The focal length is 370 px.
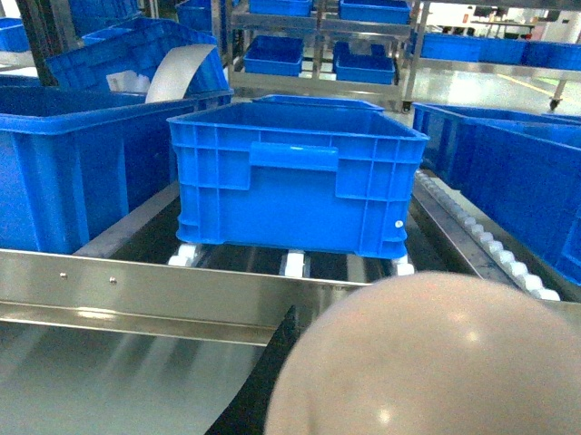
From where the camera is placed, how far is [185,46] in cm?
79.4

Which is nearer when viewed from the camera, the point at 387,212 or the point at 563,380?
the point at 563,380

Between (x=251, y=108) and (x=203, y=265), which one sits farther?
(x=251, y=108)

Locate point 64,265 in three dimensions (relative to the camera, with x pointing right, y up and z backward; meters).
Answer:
(-0.259, -0.046, -0.398)

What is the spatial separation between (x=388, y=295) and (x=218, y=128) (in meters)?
0.373

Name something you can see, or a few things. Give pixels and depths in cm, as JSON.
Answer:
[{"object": "white curved strip", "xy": [177, 72], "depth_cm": 75.1}, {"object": "beige glossy tray", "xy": [435, 363], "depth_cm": 7.0}]

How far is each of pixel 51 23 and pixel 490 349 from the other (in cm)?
125.9

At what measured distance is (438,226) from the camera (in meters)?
0.566

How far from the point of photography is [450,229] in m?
0.554

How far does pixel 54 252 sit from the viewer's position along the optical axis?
0.410 metres

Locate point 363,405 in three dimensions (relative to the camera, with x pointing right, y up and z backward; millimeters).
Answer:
(12, -34, -68)

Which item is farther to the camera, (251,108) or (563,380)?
(251,108)

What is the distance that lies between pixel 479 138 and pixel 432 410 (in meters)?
0.787

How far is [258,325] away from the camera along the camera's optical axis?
1.365 ft

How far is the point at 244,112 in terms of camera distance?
0.816 m

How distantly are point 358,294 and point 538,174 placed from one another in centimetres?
57.1

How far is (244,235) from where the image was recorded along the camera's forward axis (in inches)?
18.87

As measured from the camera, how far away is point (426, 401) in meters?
0.065
